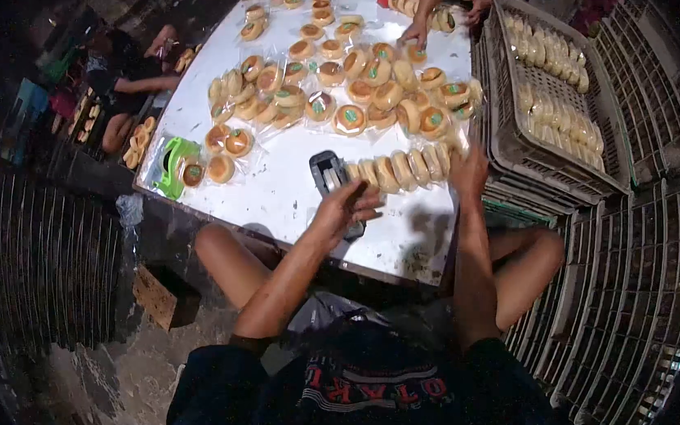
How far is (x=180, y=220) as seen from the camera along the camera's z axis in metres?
0.958

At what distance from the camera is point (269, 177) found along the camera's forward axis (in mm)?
690

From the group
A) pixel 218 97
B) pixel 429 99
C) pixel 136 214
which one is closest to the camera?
pixel 429 99

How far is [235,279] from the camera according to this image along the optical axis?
502 mm

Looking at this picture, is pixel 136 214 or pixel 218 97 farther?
pixel 136 214

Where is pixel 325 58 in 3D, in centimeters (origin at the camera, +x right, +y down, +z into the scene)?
(-4.6, -51.4, 72.1)

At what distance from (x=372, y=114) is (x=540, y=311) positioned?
32.72 inches

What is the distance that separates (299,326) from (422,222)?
1.243ft

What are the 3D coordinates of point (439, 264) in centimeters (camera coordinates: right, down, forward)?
(24.3, 12.7, 57.3)

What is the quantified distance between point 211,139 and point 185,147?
0.092 m

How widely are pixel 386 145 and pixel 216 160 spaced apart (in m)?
0.497

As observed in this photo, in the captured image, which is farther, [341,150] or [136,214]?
[136,214]

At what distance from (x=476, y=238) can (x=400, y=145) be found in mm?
331

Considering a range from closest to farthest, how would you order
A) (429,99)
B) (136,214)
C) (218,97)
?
(429,99), (218,97), (136,214)

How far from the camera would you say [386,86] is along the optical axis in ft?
1.961

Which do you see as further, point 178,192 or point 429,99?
point 178,192

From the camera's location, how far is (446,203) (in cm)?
59.8

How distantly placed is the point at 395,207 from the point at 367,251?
0.130 meters

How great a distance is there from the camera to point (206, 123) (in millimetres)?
764

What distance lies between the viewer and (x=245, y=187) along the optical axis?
692mm

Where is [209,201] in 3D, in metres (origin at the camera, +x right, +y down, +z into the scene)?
(-0.401, -0.034, 0.699)

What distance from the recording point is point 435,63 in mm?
712

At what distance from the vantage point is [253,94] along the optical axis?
28.07 inches
